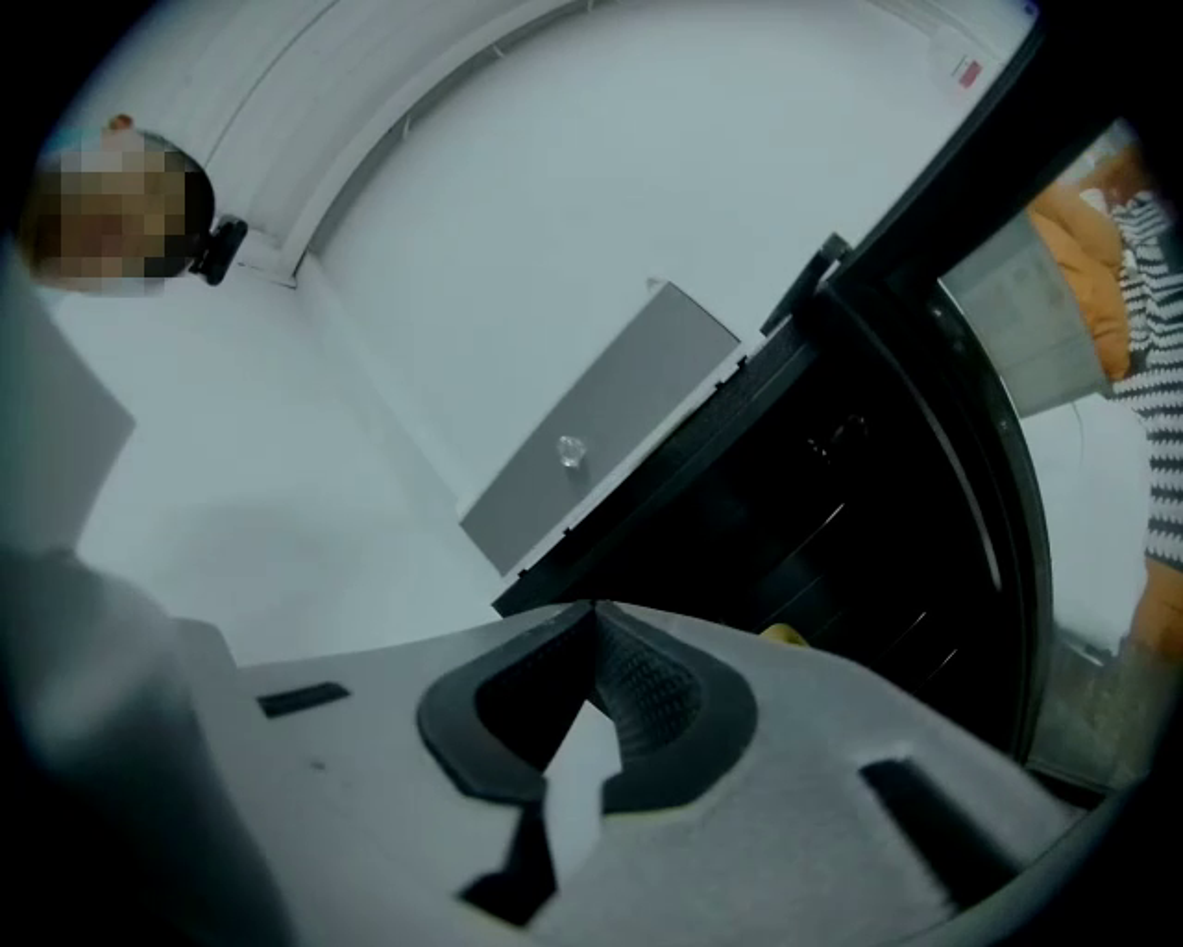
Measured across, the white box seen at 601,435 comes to 6.6 cm.
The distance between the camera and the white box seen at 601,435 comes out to 17.8 cm.
